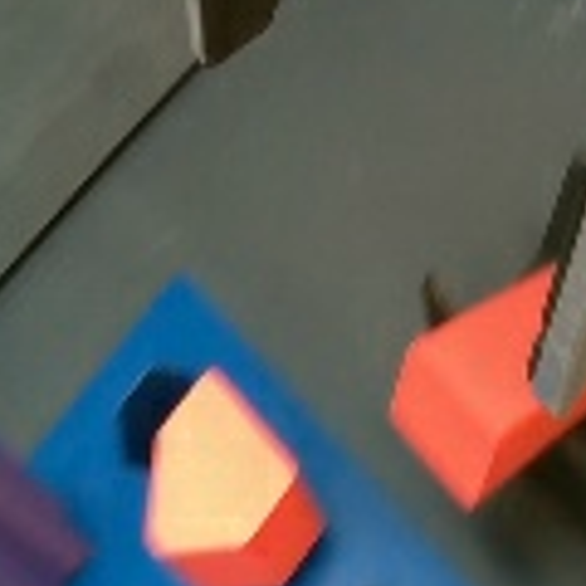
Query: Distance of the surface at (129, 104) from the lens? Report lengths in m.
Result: Depth: 0.507 metres.
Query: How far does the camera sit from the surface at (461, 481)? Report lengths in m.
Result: It's 0.254 metres away.
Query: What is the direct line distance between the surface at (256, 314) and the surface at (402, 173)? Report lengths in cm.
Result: roughly 10.4 centimetres
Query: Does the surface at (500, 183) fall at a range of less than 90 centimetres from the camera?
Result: yep
